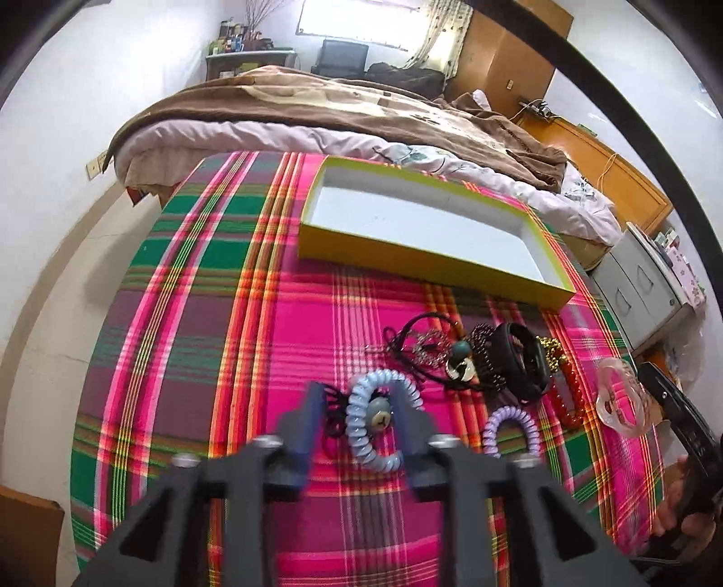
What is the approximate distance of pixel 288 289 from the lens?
19.4cm

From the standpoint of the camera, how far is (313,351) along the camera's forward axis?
0.555 feet

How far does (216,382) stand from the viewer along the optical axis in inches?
5.60

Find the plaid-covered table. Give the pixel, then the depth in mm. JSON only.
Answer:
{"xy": [225, 316], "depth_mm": 169}

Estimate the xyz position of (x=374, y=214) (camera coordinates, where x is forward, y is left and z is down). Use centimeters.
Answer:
(27.1, -1.7, -10.4)

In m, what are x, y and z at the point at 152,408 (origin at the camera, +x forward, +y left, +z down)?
(0.121, 0.119, 0.054)

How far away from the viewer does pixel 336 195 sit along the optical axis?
0.28 metres

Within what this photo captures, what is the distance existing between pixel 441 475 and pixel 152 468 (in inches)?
5.64

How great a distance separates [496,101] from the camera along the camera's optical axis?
1.45 m

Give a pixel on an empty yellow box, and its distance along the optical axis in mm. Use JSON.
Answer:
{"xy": [433, 267], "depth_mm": 211}

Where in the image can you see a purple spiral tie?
[510, 428]

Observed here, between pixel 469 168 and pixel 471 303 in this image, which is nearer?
pixel 471 303

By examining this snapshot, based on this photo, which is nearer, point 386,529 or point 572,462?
point 386,529

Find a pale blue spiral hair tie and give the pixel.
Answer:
(361, 433)

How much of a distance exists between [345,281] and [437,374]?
9.5 cm

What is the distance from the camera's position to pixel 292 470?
0.07 metres

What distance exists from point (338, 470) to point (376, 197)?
270 millimetres

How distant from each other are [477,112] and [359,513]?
7.100ft

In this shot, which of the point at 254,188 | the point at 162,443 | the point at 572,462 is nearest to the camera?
the point at 162,443

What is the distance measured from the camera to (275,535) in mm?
100

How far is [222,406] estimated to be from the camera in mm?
135
